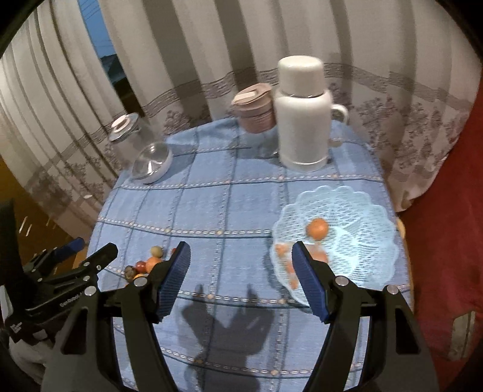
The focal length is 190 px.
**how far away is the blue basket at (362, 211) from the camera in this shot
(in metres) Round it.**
roughly 0.29 m

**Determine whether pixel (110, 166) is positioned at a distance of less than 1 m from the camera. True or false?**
true

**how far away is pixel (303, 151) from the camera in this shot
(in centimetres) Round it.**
roughly 37 cm

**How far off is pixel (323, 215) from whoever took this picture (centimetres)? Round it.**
roughly 33 cm

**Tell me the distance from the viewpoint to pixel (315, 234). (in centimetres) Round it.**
roughly 30 cm

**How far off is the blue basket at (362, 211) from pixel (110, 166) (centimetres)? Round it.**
roughly 96 cm

